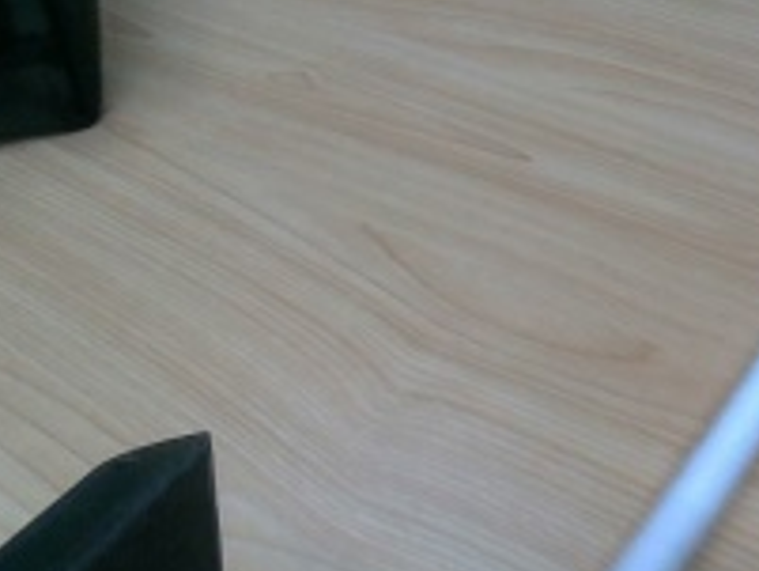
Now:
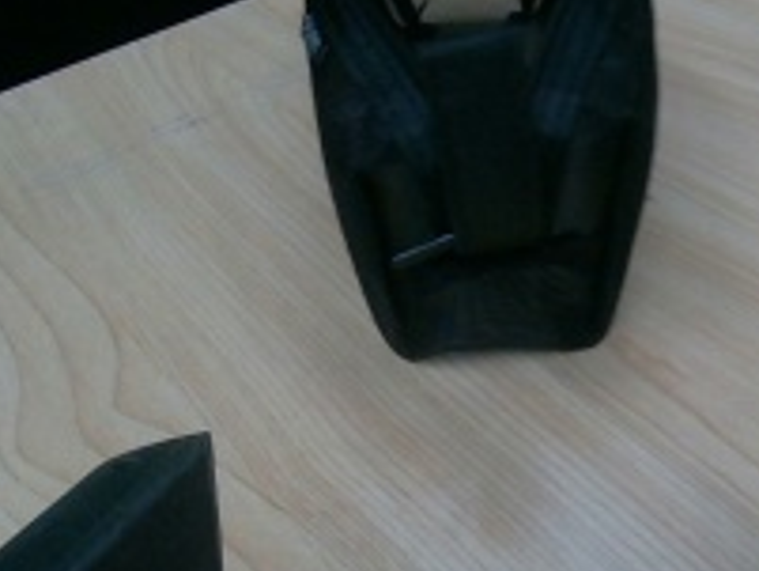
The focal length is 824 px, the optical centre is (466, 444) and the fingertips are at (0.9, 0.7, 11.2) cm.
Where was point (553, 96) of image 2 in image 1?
out of view
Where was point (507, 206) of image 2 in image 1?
out of view
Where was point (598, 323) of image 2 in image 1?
[89, 111]
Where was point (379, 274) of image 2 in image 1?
out of view
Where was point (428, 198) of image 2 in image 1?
out of view
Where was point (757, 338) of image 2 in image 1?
[209, 107]
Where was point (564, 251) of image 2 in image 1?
[34, 48]
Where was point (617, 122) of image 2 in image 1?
out of view
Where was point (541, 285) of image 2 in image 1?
[29, 82]
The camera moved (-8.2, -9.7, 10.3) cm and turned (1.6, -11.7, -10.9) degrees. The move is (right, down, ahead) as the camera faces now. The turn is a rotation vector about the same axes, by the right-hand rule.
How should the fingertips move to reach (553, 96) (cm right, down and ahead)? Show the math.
Same point in image 1: out of view, so can't triangulate
Depth: about 16.7 cm
Right of the camera = (x - centre x) * depth / focal length = (553 - 466) * 16.7 / 824 = 1.8 cm
Down from the camera = (y - centre y) * depth / focal length = (96 - 444) * 16.7 / 824 = -7.1 cm
From the fingertips = (right, down, depth) - fingertips = (1.8, -7.1, 16.7) - (0.9, 0.7, 11.2) = (0.9, -7.8, 5.5) cm
Between the fingers? no
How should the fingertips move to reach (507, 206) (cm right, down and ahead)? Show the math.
Same point in image 1: out of view, so can't triangulate
Depth: about 17.0 cm
Right of the camera = (x - centre x) * depth / focal length = (507 - 466) * 17.0 / 824 = 0.8 cm
Down from the camera = (y - centre y) * depth / focal length = (206 - 444) * 17.0 / 824 = -4.9 cm
From the fingertips = (right, down, depth) - fingertips = (0.8, -4.9, 17.0) - (0.9, 0.7, 11.2) = (-0.1, -5.6, 5.8) cm
Between the fingers? no
